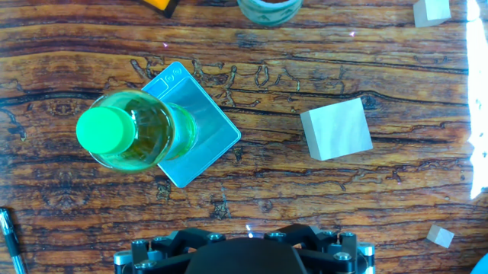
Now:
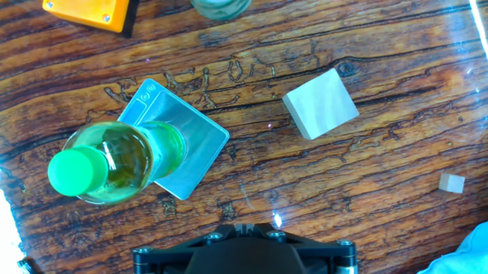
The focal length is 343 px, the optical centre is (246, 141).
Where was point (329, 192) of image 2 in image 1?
[321, 216]
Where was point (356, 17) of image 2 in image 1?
[389, 56]
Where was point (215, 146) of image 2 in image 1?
[224, 143]
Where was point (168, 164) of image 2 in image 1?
[178, 148]
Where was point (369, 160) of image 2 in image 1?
[368, 194]
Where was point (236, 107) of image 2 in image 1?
[254, 111]
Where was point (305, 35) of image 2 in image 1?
[337, 60]
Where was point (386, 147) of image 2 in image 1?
[387, 186]
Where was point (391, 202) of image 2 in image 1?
[378, 241]
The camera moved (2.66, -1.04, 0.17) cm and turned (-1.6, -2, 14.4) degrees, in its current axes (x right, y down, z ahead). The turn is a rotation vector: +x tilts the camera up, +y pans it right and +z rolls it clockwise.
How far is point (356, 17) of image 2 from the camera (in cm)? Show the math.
In image 1: (389, 56)
Lens distortion: small
Without the rotation = (389, 56) rotated by (1.6, 2, -14.4) degrees = (377, 9)
Parallax in x = 377 - 356 = 21 px
Pixels from centre = 377 - 246 = 131 px
Depth = (focal length × move right - pixels from centre × move ahead) / parallax = (343 × 2.66 - 131 × 0.17) / 21 = (912.38 - 22.27) / 21 = 890.11 / 21 = 42.4 cm
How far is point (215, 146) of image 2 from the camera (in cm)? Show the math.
In image 1: (224, 143)
Lens distortion: small
Without the rotation = (224, 143) rotated by (1.6, 2, -14.4) degrees = (236, 137)
Parallax in x = 236 - 215 = 21 px
Pixels from centre = 236 - 246 = -10 px
Depth = (focal length × move right - pixels from centre × move ahead) / parallax = (343 × 2.66 - (-10) × 0.17) / 21 = (912.38 - (-1.7)) / 21 = 914.08 / 21 = 43.5 cm
